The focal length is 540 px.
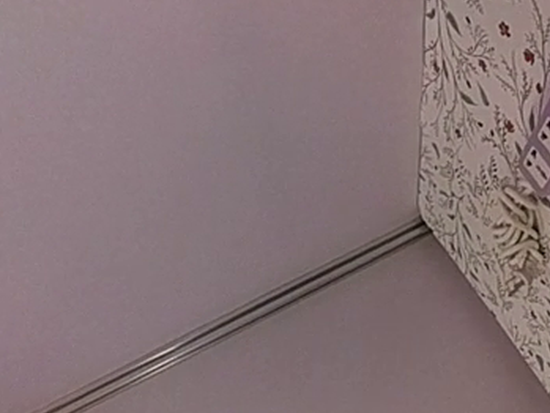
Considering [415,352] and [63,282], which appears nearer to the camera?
[63,282]

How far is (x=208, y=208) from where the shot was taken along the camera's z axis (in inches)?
28.76

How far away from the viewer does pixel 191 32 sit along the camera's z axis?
20.58 inches

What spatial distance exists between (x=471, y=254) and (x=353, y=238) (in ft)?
0.725

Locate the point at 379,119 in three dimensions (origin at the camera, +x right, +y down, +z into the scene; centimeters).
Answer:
(14.3, -12.3, 73.6)

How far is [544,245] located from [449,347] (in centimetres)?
33.6

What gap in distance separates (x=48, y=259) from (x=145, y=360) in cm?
34.6

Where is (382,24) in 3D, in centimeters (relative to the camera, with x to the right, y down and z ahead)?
(12.2, -21.8, 60.9)

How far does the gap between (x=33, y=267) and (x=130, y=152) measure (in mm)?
212

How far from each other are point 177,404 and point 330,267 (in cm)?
36.9

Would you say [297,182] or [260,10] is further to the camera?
[297,182]

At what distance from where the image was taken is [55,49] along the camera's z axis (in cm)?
47.3

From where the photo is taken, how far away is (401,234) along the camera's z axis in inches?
38.37

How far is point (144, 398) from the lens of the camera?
91.2cm

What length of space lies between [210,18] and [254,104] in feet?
0.447

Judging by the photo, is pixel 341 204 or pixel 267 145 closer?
pixel 267 145

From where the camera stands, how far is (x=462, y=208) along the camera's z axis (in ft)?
2.502

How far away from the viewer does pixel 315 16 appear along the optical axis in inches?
22.36

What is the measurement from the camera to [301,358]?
89.8 centimetres

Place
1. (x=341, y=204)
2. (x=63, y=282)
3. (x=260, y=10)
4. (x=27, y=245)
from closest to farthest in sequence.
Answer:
(x=260, y=10), (x=27, y=245), (x=63, y=282), (x=341, y=204)

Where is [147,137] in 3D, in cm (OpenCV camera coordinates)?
(-14.5, -7.8, 59.8)

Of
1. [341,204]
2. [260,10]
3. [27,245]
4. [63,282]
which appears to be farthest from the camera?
[341,204]

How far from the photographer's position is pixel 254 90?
61.2 centimetres
